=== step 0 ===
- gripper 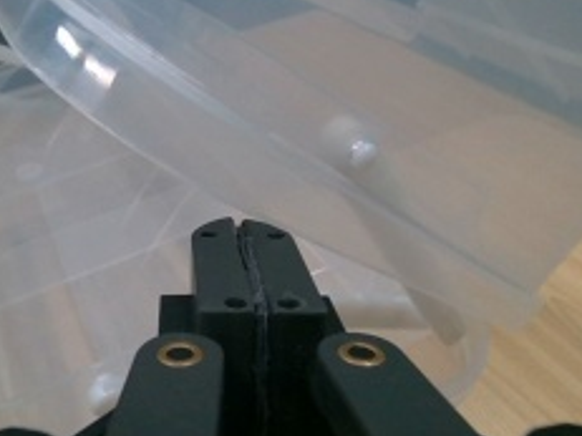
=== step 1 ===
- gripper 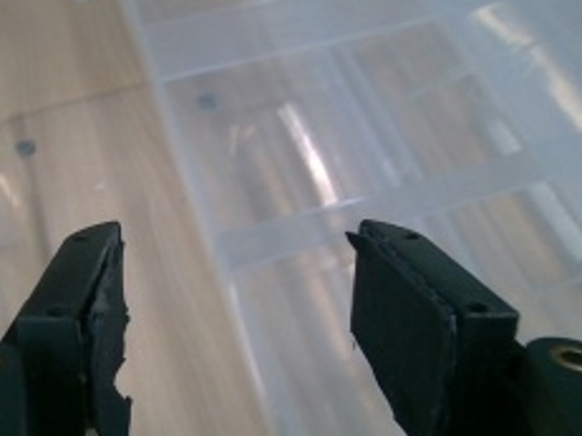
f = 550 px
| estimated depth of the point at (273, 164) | 33.8 centimeters. |
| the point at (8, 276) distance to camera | 28.0 centimeters. |
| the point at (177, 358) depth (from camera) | 27.3 centimeters. |
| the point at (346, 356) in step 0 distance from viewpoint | 7.3 centimeters. |
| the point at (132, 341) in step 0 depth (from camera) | 29.8 centimeters. |
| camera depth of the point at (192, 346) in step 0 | 7.2 centimeters. |
